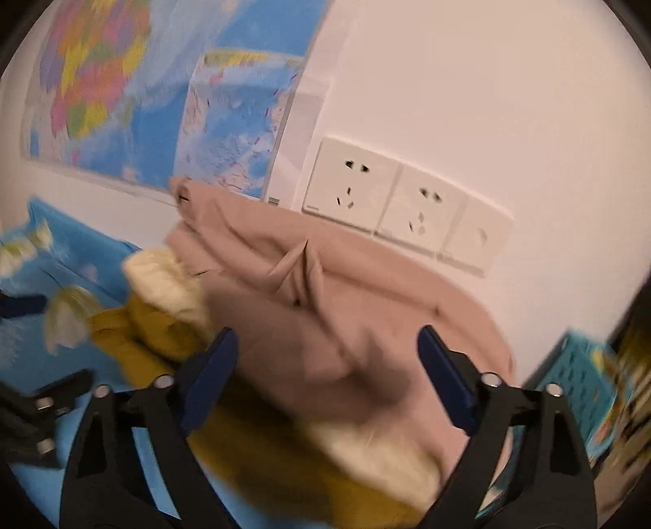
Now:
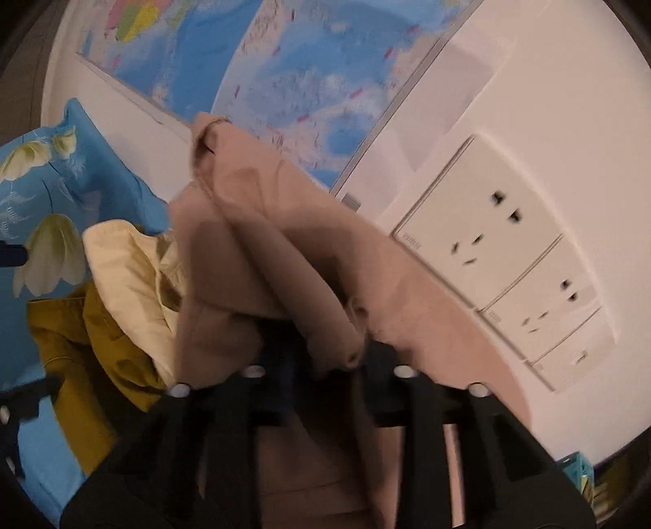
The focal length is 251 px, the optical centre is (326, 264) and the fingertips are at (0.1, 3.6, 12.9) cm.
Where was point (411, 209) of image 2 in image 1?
[306, 192]
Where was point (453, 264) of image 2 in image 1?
[342, 211]
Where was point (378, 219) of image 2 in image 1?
[292, 204]
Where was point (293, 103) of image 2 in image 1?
[224, 157]
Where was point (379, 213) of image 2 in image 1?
[291, 201]
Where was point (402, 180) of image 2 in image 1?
[296, 178]
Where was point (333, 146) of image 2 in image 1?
[254, 174]
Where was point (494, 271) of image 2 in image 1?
[368, 204]
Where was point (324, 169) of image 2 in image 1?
[253, 189]
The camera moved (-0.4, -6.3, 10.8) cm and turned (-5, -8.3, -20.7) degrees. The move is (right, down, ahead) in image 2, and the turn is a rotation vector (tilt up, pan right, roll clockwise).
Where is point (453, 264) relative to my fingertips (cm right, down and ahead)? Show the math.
Match in image 1: (342, 211)
Lens distortion: small
Corrected for the turn = (342, 211) rotated by (5, 8.3, 20.7) degrees = (402, 203)
Shift in y = 203 - 264 = -61 px
Pixels from centre = 203 - 264 = -61 px
Depth = (focal length * move down - pixels from centre * move ahead) / shift = (251 * (-6.3) - (-61) * 10.8) / (-61) = (-1581.3 - (-658.8)) / (-61) = -922.5 / (-61) = 15.1 cm
Right of the camera ~ 8.3 cm
Down from the camera ~ 0.0 cm
From the fingertips = (right, down, depth) - fingertips = (8.3, 0.0, 15.1) - (0.1, 3.6, 12.9) = (8.2, -3.6, 2.2) cm
If I closed now, would that point be between the fingertips? no
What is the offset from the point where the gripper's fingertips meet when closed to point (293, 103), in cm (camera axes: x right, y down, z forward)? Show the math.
Match in image 1: (224, 157)
Lens distortion: too large to triangulate
Estimated depth ~ 14.2 cm
Right of the camera ~ -2.3 cm
Down from the camera ~ -10.7 cm
From the fingertips = (right, down, depth) - fingertips = (-2.3, -10.7, 14.2) - (0.1, 3.6, 12.9) = (-2.4, -14.3, 1.3) cm
If I closed now, would that point be between the fingertips? no
